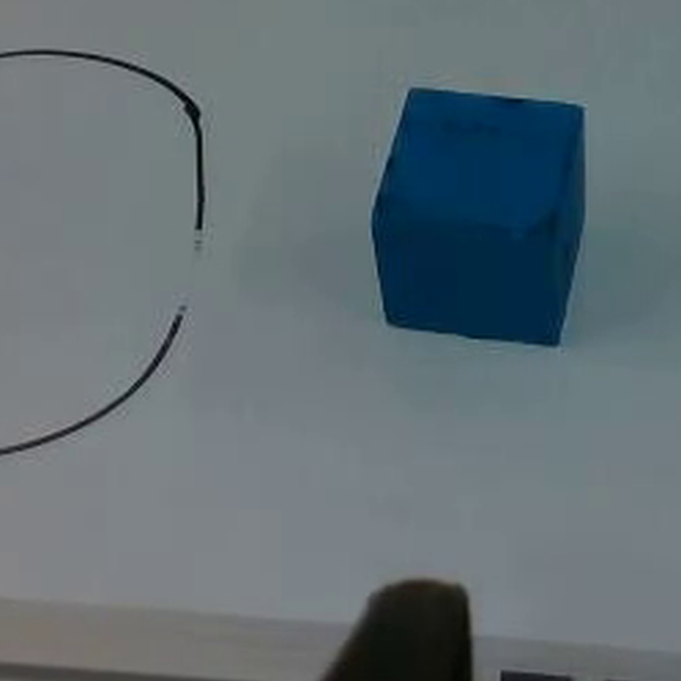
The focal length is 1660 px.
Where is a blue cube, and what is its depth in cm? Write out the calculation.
Position in the image: (479, 220)
Edges: (464, 334), (492, 95)
Apparent size = √((492 − 464)² + (334 − 95)²) = 241 px
Physical size ≈ 6.7 cm
Distance from the camera = focal length × physical size ÷ apparent size = 1660 × 6.7 ÷ 241 = 46.1 cm
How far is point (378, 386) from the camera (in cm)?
45.7
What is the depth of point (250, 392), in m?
0.458
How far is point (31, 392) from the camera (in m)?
0.463
